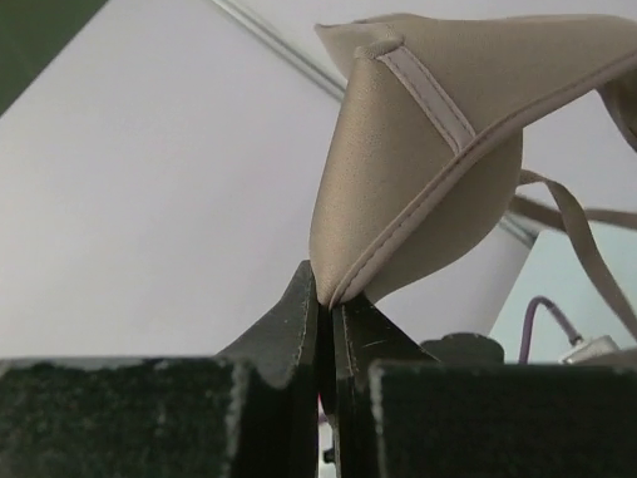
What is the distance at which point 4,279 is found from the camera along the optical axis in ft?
2.650

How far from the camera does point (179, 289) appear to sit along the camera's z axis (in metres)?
0.857

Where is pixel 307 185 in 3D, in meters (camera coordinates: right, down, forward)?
(-0.020, -0.102, 0.926)

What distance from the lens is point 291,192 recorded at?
918 millimetres

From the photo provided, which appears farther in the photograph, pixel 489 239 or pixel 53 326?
pixel 489 239

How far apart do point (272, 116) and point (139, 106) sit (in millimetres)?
241

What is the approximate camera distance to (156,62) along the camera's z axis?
899mm

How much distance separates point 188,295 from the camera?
860 millimetres

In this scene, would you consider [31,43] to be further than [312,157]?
Yes

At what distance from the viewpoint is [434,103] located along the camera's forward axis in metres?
0.118

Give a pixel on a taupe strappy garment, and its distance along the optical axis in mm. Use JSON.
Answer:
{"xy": [428, 152], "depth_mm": 117}

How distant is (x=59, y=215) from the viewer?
83.5 centimetres

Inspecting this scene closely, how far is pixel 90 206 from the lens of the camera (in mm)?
846

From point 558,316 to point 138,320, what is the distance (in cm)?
69.3

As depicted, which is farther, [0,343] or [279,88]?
[279,88]

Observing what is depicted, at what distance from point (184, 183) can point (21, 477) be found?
88.4 centimetres

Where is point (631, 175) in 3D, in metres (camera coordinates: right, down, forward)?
(0.450, -0.092, 0.685)

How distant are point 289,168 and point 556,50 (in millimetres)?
813
